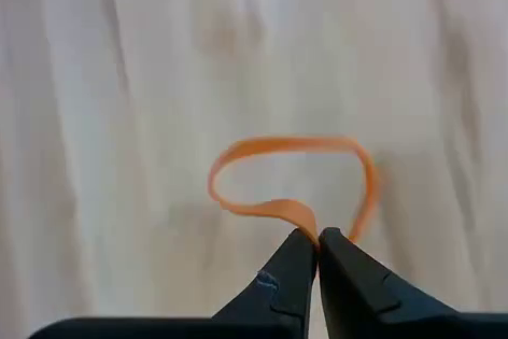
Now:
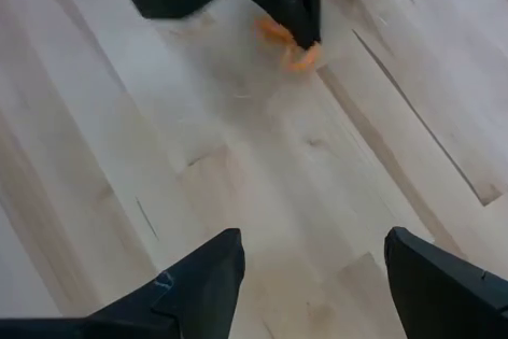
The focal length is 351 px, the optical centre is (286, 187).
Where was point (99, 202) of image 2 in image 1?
[60, 214]
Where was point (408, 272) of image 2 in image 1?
on the gripper
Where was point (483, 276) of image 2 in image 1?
on the gripper
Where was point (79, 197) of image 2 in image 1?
[40, 198]
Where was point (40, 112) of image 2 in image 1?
[28, 75]
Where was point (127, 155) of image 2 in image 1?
[108, 170]
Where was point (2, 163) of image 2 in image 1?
out of view
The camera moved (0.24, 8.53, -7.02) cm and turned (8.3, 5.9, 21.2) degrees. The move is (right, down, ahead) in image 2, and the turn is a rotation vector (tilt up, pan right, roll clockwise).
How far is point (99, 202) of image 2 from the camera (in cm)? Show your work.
Same point in image 1: (60, 214)
Lens distortion: small
Corrected for the turn = (60, 214) rotated by (-8.3, -5.9, -21.2) degrees = (34, 367)
Shift in y = 367 - 202 = 165 px
Pixels from centre = 367 - 187 = 180 px
Depth = (focal length * move down - pixels from centre * move ahead) / shift = (351 * 8.53 - 180 * (-7.02)) / 165 = (2994.03 - (-1263.6)) / 165 = 4257.63 / 165 = 25.8 cm
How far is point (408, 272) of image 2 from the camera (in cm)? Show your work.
Same point in image 1: it moves with the camera, so can't triangulate
Depth by eye: about 9.0 cm
